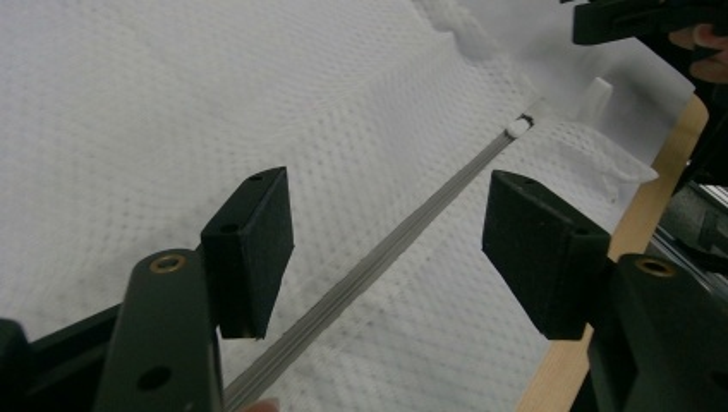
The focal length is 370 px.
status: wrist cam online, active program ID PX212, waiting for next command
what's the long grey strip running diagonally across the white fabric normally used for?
fastening fabric open or shut

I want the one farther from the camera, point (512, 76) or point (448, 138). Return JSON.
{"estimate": "point (512, 76)"}

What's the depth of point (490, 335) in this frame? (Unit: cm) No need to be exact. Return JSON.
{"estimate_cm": 17}

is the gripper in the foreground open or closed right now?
The gripper is open.

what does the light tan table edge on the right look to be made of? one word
Wood

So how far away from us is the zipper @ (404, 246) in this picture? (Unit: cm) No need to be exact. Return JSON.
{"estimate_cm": 18}

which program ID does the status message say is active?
The active program ID is PX212.

